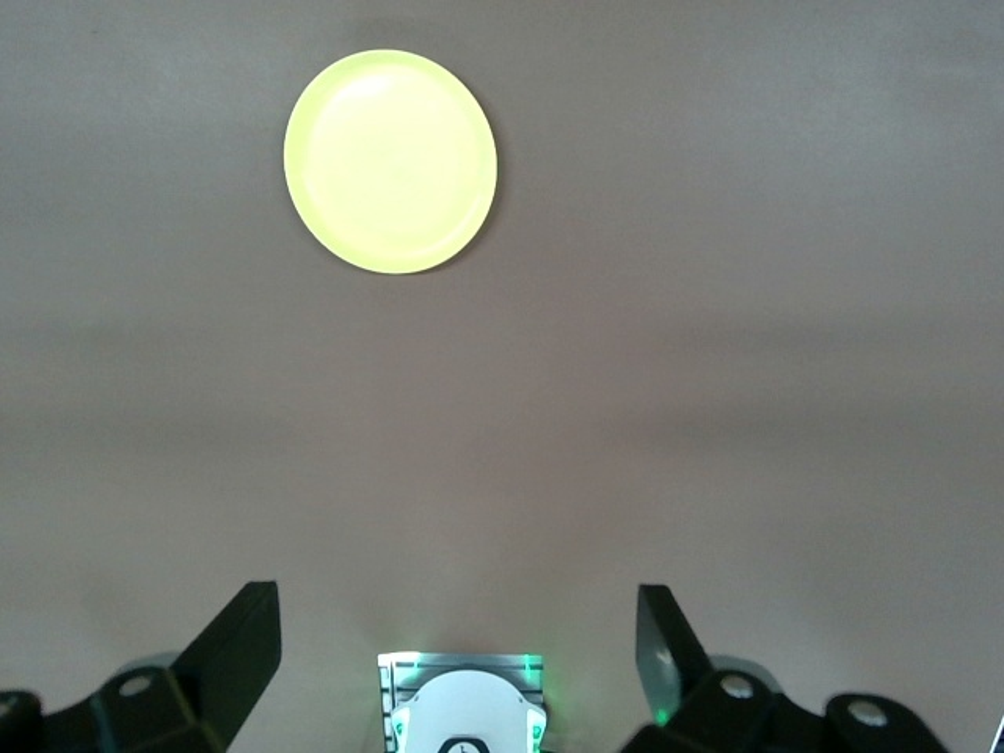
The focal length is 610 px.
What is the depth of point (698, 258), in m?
0.57
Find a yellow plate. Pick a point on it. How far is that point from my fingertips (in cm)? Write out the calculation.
Where the fingertips would meet: at (466, 600), depth ≈ 16.4 cm
Yellow plate: at (392, 163), depth ≈ 53.9 cm
Ahead = object depth - fingertip depth = 53.9 - 16.4 = 37.5 cm
Right of the fingertips ≈ -9.0 cm
Down from the fingertips ≈ -25.1 cm
Straight-line distance = √(ahead² + right² + down²) = √(37.5² + (-9.0)² + (-25.1)²) = 46.0 cm
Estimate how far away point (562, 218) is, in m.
0.56
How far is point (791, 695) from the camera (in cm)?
73.3
